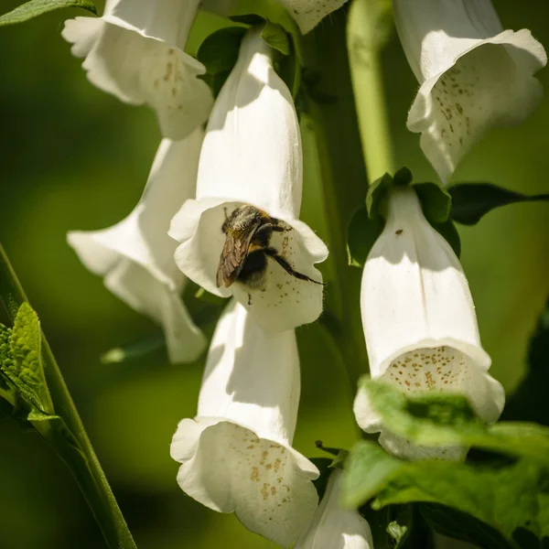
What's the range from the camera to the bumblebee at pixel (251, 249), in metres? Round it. Around 0.26 metres.
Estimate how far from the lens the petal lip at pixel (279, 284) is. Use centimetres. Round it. It's 26 centimetres away.
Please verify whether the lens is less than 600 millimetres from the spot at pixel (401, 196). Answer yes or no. yes
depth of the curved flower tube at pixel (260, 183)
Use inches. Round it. 10 inches.
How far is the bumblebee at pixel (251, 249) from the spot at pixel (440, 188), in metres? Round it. Best guess: 0.03 metres.
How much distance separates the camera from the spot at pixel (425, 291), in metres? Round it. Looks like 0.25 metres.
